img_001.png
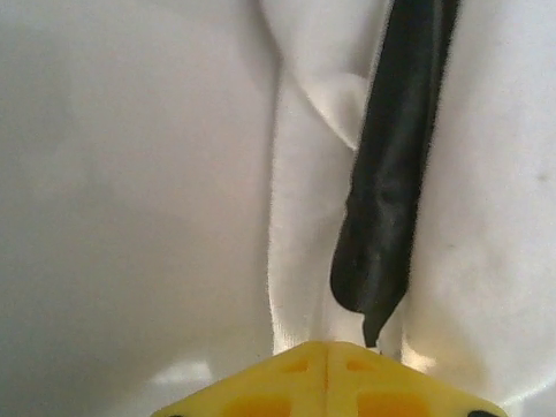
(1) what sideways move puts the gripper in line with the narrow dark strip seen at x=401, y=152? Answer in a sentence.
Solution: It comes to 14 mm to the right.
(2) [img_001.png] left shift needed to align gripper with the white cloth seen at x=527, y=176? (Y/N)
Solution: N.
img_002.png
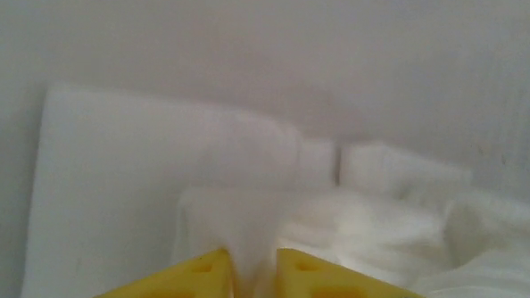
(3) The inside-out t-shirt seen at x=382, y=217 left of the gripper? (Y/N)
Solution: N.
